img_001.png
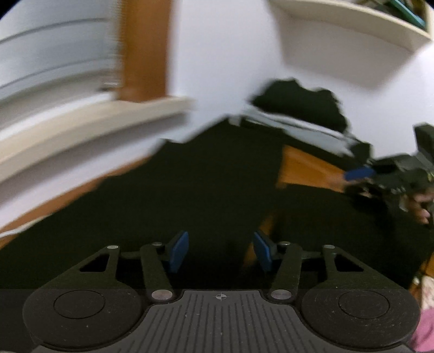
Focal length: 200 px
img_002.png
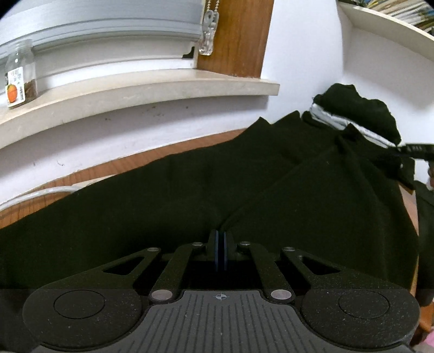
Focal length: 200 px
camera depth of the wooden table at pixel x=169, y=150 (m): 0.308
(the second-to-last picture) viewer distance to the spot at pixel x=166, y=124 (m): 0.401
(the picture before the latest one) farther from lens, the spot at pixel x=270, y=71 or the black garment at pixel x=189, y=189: spot at pixel x=270, y=71
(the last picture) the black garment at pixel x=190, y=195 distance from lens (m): 0.220
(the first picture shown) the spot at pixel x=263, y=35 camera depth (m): 0.520
